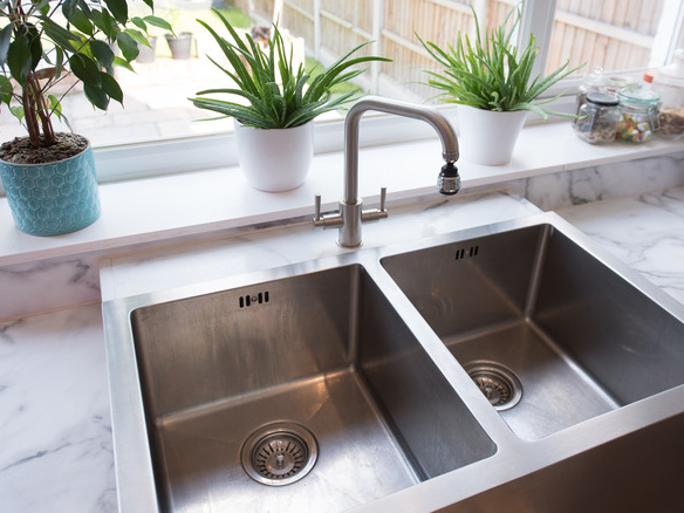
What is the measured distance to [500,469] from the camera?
721 mm

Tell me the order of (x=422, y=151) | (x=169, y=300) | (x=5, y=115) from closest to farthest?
(x=169, y=300)
(x=5, y=115)
(x=422, y=151)

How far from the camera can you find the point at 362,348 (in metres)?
1.14

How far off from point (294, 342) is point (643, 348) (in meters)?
0.62

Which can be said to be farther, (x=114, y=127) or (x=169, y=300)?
(x=114, y=127)

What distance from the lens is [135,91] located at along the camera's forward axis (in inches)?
50.3

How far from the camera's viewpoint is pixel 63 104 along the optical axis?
1246 mm

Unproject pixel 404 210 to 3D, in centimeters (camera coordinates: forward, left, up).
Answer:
(130, -13, 10)

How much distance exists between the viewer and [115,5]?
0.84 meters

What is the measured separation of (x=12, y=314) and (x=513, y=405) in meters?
0.90

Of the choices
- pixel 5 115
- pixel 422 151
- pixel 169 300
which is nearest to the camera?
pixel 169 300

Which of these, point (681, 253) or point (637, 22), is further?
point (637, 22)

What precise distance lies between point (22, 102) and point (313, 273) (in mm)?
520

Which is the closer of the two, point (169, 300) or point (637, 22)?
point (169, 300)

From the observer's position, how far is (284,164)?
117cm

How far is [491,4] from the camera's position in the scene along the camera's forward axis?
1.45m

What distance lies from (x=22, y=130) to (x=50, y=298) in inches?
13.8

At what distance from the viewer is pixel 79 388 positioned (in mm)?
941

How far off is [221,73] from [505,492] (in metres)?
1.01

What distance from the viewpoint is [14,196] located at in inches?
39.6

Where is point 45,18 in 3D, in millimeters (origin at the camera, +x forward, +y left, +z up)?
(817, 387, 311)

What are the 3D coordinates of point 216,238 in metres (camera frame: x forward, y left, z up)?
(1.18, 0.24, 0.03)
